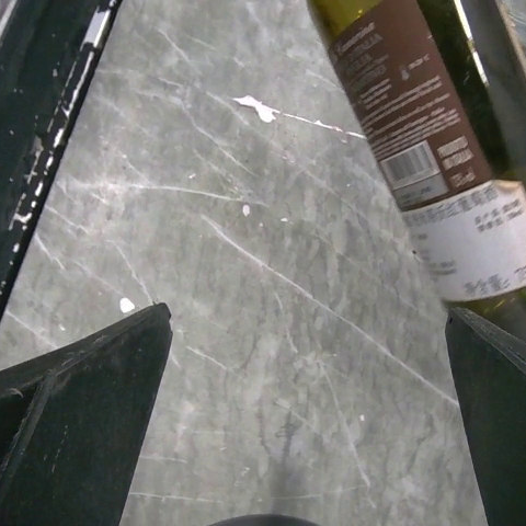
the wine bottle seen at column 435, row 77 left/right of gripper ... Right.
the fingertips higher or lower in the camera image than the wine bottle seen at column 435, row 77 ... Lower.
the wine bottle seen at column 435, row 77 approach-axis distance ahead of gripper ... 0.088 meters.
